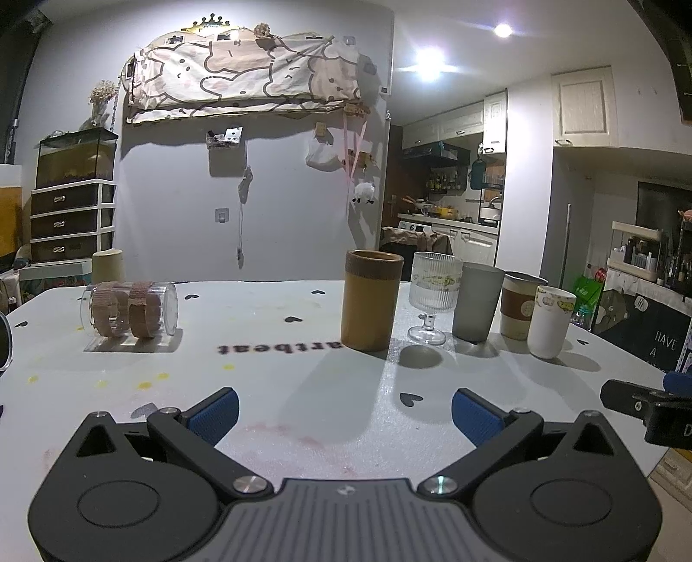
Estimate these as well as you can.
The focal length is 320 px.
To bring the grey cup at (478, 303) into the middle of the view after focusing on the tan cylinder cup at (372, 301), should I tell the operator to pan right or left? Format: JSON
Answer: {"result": "right"}
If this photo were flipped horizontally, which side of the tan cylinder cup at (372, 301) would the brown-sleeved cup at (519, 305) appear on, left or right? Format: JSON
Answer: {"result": "left"}
